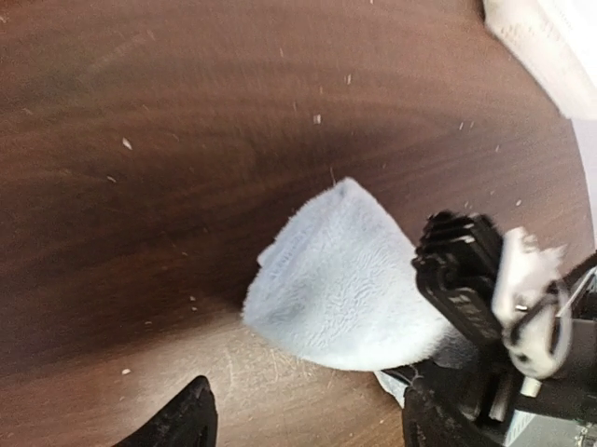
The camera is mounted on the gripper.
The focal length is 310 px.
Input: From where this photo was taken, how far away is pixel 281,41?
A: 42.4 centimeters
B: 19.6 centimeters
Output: B
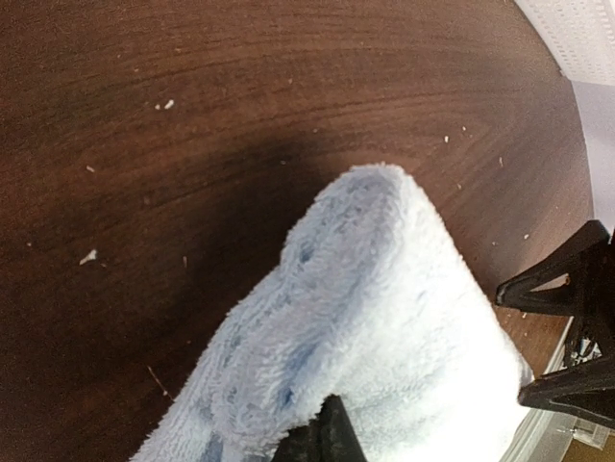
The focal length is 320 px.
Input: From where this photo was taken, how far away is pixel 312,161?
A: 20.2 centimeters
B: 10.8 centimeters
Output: B
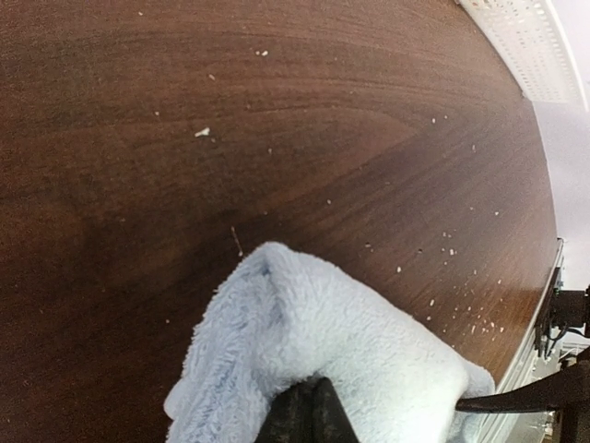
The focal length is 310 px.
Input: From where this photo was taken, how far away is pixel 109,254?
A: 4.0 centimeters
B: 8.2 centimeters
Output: B
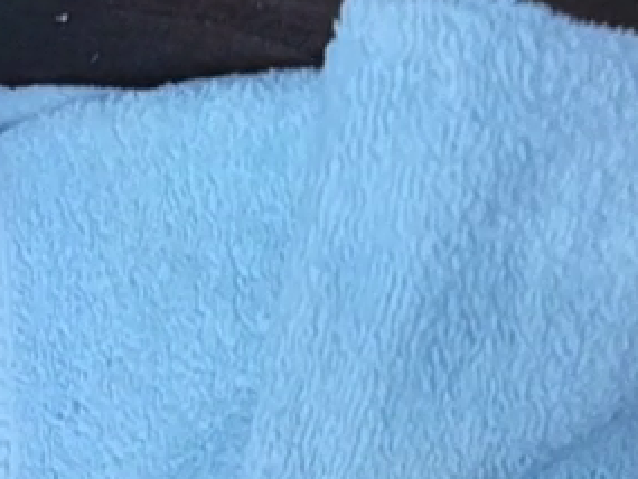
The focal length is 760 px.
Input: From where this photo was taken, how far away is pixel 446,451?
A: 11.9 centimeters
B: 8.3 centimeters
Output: A
